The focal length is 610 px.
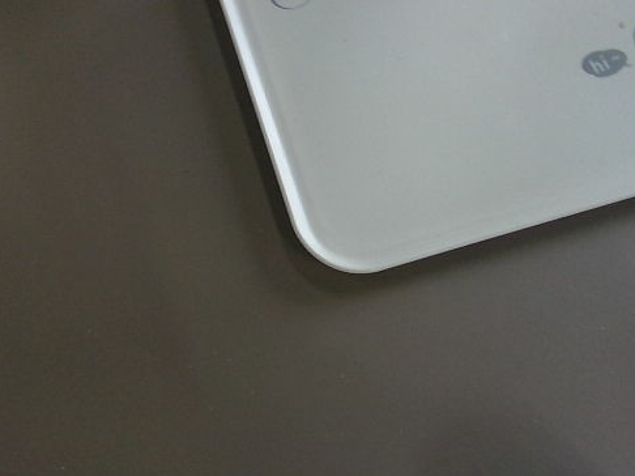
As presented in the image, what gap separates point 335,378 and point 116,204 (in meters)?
0.143

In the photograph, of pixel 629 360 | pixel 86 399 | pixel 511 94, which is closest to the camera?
pixel 86 399

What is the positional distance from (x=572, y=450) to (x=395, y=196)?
0.153 meters

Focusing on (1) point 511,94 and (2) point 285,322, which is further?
(1) point 511,94

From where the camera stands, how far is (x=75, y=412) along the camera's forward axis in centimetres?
28.8

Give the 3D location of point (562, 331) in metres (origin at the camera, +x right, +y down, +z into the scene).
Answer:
(0.125, 0.048, 0.314)

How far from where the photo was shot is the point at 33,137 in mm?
318

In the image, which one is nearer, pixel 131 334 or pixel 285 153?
pixel 131 334

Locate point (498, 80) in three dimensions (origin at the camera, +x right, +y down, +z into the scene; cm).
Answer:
(10.2, -8.9, 34.5)

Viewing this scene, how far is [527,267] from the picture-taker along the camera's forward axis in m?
0.321

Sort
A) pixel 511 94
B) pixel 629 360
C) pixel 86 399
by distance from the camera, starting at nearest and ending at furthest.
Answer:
pixel 86 399, pixel 629 360, pixel 511 94

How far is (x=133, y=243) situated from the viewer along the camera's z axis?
30.9cm

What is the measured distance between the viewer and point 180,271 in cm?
30.7

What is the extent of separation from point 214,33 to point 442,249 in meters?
0.174

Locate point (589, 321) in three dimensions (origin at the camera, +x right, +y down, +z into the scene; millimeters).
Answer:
(140, 43, 316)

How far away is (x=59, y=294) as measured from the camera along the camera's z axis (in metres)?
0.300

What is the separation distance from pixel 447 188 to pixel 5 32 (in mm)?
257

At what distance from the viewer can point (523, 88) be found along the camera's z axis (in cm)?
34.4

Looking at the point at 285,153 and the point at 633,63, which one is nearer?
the point at 285,153

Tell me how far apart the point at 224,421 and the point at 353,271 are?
0.315ft

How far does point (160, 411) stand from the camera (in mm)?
291

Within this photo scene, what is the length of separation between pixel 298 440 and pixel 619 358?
168mm

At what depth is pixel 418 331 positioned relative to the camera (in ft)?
1.013
